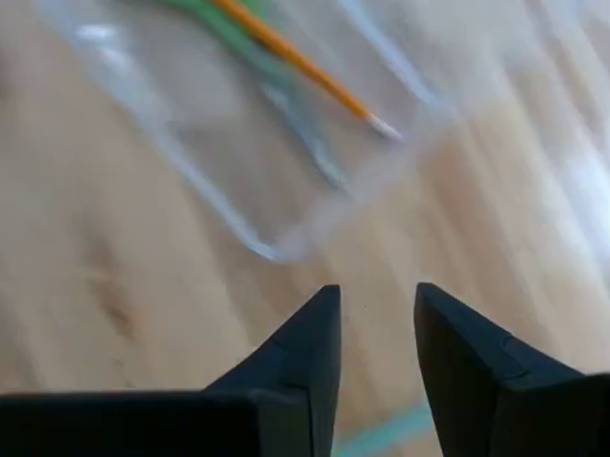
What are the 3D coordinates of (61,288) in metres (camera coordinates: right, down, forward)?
(-0.115, 0.028, 0.205)

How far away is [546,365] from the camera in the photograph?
0.060 metres

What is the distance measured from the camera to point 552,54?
0.940ft

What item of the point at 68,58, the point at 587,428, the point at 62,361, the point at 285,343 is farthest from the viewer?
the point at 68,58

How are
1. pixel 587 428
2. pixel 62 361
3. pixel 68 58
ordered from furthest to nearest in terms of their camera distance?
pixel 68 58, pixel 62 361, pixel 587 428

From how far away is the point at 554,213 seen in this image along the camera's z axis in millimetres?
265

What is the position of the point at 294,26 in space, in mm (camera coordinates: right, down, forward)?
(-6, -121, 250)

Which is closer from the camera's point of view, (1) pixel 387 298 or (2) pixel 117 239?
(2) pixel 117 239

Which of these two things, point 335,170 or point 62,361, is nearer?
point 62,361

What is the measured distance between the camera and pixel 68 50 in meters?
0.223

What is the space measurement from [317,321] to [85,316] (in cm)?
16.5

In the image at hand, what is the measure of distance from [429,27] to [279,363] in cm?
27.0

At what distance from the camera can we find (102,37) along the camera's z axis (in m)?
0.227

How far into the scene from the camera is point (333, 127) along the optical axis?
245mm

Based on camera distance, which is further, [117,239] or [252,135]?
[252,135]

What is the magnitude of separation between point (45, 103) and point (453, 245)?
234 millimetres

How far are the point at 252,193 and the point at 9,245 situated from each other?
0.379 ft

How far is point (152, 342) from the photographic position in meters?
0.208

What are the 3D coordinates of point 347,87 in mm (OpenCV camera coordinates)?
(26, -84, 250)

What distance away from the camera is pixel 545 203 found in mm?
265

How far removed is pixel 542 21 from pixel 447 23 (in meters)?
0.079

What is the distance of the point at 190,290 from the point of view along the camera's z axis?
0.707ft

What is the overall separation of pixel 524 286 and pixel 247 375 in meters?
0.241
